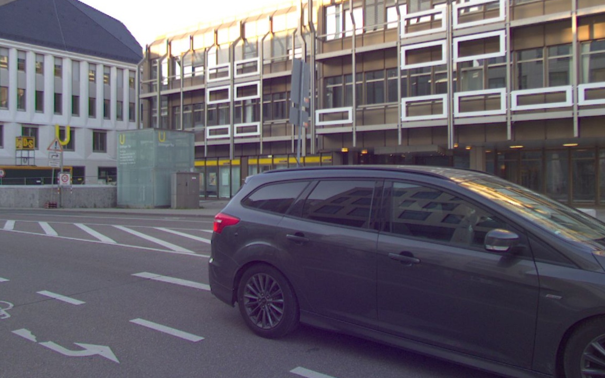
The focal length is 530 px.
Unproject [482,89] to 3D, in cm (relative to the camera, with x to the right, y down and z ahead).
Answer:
(941, -511, 2839)

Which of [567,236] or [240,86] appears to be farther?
[240,86]

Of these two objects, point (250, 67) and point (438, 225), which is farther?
point (250, 67)

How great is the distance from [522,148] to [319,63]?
12.4 meters

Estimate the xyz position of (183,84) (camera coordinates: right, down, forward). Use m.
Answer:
(-9.06, -7.77, 39.38)

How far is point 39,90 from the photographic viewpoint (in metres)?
44.6

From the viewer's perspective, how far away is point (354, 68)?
27588 mm

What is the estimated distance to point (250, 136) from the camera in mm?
34569

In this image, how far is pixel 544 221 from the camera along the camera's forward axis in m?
3.46

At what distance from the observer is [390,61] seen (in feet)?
90.4

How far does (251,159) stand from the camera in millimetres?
36667

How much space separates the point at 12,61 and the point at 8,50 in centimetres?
94

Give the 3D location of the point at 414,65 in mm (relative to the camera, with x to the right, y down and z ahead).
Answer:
(5383, -5831, 25738)

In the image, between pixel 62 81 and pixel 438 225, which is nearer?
pixel 438 225

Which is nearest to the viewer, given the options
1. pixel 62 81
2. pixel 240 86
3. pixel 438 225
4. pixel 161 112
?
pixel 438 225

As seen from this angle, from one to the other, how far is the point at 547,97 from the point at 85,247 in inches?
816

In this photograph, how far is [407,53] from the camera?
27046mm

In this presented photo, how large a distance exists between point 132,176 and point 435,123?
53.6 feet

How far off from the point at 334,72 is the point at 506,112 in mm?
9589

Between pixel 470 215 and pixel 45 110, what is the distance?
47.5m

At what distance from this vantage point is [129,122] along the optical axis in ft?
172

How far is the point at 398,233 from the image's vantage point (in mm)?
3852

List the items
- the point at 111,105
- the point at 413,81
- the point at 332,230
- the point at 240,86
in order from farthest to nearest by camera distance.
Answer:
the point at 111,105 > the point at 240,86 > the point at 413,81 > the point at 332,230
